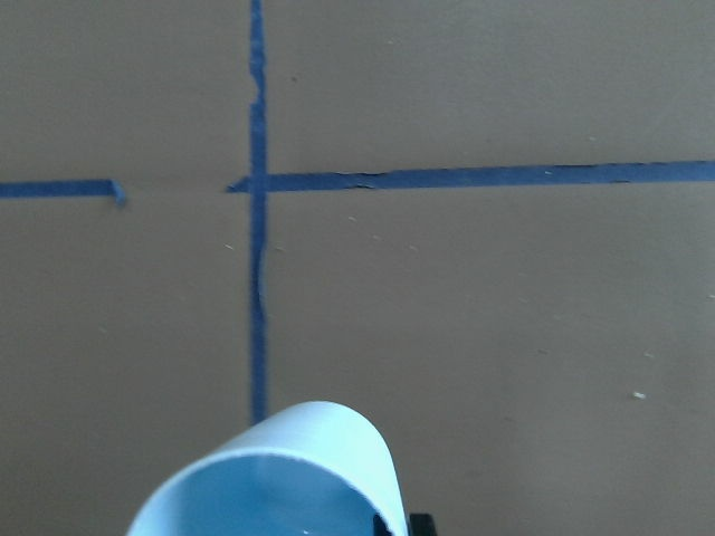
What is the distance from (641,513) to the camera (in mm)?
255

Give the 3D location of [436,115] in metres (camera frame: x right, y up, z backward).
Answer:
(0.041, 0.080, -0.275)

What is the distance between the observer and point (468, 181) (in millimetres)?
272

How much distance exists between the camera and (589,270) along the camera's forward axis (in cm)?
26.2

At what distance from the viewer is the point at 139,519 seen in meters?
0.146

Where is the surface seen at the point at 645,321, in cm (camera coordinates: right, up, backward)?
(14.3, -2.7, -25.7)

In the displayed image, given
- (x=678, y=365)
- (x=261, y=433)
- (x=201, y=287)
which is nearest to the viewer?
(x=261, y=433)

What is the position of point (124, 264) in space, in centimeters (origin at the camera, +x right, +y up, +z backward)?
(-13.7, 0.1, -30.1)

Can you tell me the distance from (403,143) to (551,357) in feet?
0.445

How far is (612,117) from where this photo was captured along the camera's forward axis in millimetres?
262

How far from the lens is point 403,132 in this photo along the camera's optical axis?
27.8 cm

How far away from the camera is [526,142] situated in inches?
10.56

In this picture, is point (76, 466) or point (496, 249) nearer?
point (496, 249)

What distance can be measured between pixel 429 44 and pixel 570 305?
0.156 m

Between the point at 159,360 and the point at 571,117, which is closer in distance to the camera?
the point at 571,117

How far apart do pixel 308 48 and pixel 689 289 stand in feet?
0.771

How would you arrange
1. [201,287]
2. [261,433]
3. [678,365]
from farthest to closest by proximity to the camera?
[201,287]
[678,365]
[261,433]

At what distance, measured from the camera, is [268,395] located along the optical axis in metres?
0.286

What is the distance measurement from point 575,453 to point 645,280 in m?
0.094

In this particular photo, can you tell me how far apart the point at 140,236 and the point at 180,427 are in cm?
11.2

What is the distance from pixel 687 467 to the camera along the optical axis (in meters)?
0.253

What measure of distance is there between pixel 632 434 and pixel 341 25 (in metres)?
0.263

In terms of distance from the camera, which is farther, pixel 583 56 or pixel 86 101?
pixel 86 101
